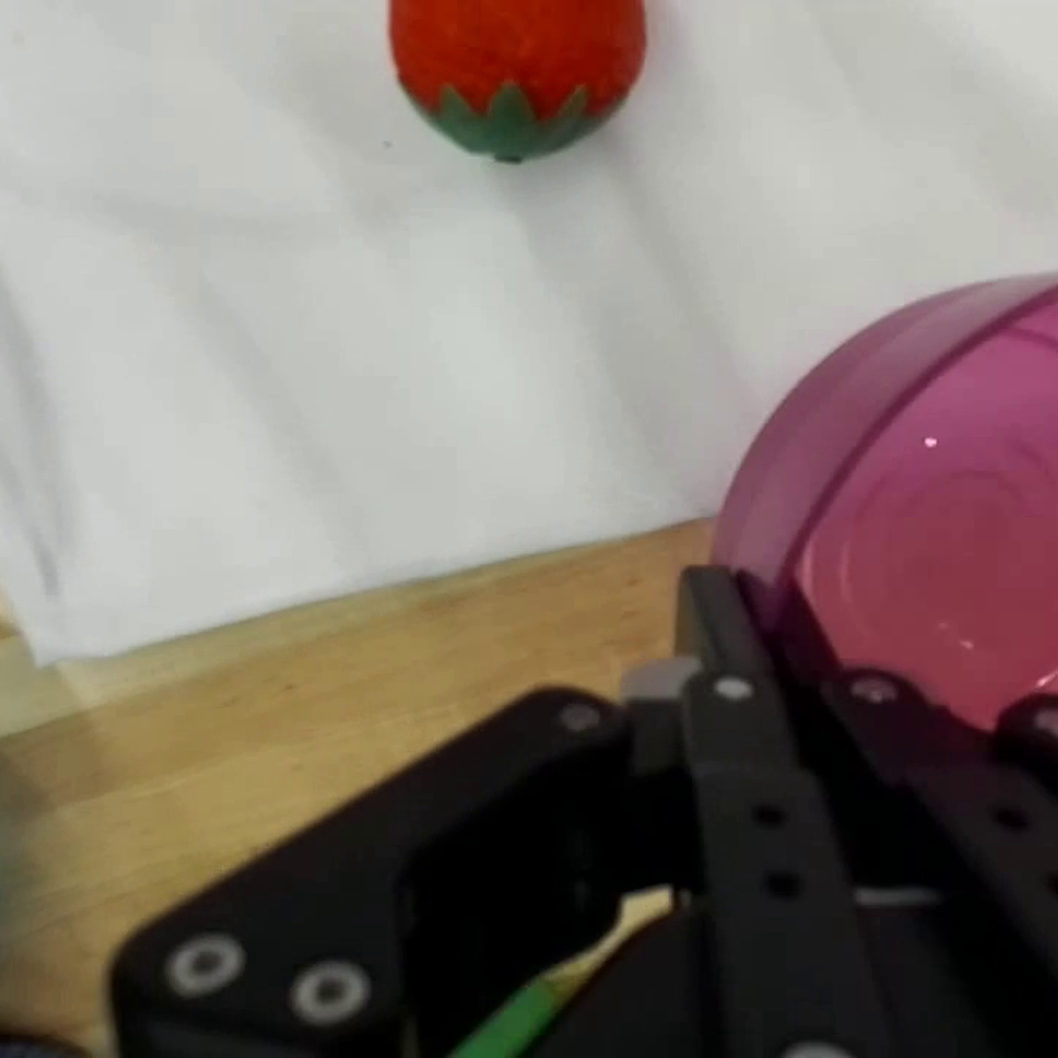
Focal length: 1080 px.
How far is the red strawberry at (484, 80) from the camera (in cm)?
19.3
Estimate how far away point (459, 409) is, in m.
0.25
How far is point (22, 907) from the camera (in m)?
0.33
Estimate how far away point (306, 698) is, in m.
0.29
